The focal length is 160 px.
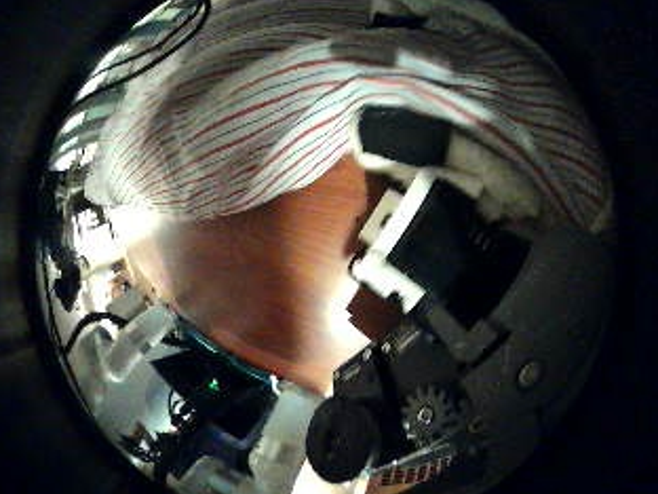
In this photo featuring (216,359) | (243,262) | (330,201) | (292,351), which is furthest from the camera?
(216,359)

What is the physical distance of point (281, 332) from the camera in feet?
0.337

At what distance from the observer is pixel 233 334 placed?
127 millimetres

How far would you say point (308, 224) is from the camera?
69 millimetres

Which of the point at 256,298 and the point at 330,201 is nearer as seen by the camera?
the point at 330,201

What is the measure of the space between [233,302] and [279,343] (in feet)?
0.155

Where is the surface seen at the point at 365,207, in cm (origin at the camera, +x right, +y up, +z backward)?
(1.4, 1.5, -6.0)

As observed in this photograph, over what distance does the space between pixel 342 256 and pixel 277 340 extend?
0.091 m

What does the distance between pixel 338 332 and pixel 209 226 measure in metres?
0.103

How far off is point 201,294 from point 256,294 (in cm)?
7.6

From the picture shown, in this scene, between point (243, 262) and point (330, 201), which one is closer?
point (330, 201)

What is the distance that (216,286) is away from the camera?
10.5 cm

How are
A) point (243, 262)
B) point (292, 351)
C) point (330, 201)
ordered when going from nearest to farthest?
point (330, 201)
point (243, 262)
point (292, 351)

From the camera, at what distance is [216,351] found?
1.018ft

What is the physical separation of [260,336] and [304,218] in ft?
0.351

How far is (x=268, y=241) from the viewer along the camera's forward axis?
0.253ft

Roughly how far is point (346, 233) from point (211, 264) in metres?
0.098

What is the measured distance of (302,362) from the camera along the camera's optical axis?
112 millimetres

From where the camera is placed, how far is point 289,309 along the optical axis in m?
0.091

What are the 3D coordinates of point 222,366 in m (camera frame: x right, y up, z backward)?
(-0.295, -0.336, -0.322)

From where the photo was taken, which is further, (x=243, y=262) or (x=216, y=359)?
(x=216, y=359)

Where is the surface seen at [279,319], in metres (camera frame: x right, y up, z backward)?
(-0.033, -0.049, -0.098)

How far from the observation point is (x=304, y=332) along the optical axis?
0.316 ft
